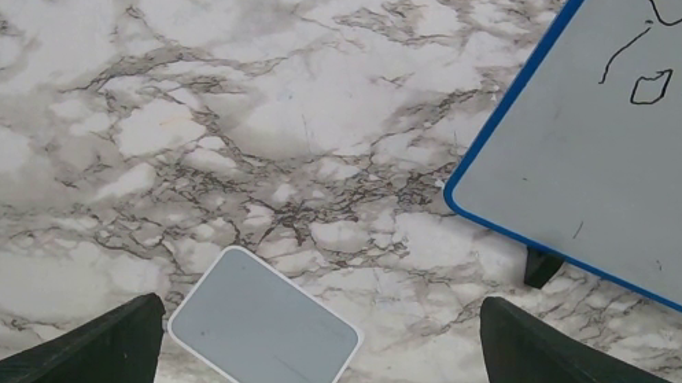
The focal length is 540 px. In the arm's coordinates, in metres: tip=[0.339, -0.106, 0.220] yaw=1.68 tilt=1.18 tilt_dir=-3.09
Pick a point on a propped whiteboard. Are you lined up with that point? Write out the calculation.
Propped whiteboard: at (625, 158)
Going straight down, the gripper lands at: (293, 363)
Gap right in the image ≈ 0.170 m
Gap up in the image ≈ 0.101 m
Image right, in the arm's axes = (cos(yaw), sin(yaw)) = (cos(1.68), sin(1.68)) = (-0.109, 0.994)
Image up, in the arm's axes = (-sin(yaw), cos(yaw)) = (-0.994, -0.109)
Move = gap right × image right + gap up × image up = 0.170 × (-0.109, 0.994) + 0.101 × (-0.994, -0.109) = (-0.119, 0.158) m
Goal = tip + move = (0.339, -0.106) + (-0.119, 0.158) = (0.220, 0.052) m
Distance to move = √((-0.119)² + 0.158²) = 0.198 m
Lined up (within 0.02 m)? 0.198 ≥ 0.02, so no
